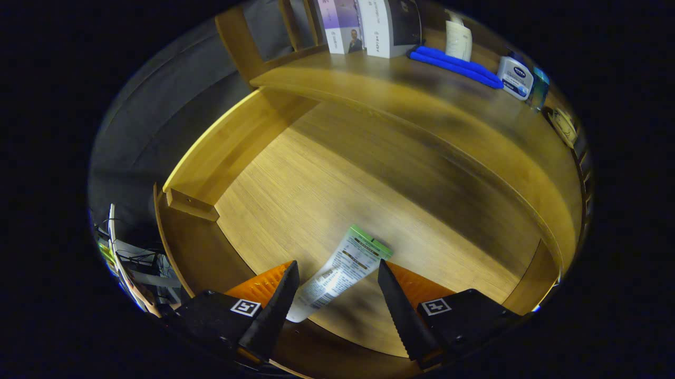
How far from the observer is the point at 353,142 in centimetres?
23.1

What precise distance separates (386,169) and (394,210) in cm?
6.1

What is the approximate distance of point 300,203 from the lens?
7.99 inches

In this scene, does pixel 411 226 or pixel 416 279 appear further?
pixel 411 226

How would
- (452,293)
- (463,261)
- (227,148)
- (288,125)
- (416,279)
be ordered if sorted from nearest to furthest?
(452,293), (416,279), (463,261), (227,148), (288,125)

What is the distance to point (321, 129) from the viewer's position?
247 mm

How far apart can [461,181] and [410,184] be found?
0.245 feet

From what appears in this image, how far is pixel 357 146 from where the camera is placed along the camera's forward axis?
0.228 m

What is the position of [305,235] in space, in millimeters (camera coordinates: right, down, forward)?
(-41, 51, 188)

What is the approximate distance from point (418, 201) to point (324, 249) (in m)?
0.123

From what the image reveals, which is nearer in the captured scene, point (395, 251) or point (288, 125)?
point (395, 251)

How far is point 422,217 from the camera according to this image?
17.7cm

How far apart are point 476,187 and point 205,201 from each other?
387 millimetres

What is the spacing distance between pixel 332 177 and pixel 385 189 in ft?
0.221

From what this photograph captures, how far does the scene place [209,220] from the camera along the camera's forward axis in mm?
194

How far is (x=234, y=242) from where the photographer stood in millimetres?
193

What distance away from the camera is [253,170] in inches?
9.14

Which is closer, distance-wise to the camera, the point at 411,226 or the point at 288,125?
the point at 411,226

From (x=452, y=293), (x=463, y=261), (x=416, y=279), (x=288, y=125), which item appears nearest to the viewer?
(x=452, y=293)

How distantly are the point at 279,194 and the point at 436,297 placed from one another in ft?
0.677

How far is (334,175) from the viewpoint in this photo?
215 mm

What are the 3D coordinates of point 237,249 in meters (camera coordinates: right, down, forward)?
(-0.139, 0.080, 0.189)

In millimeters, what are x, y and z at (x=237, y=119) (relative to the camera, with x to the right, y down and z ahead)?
(-134, -113, 169)
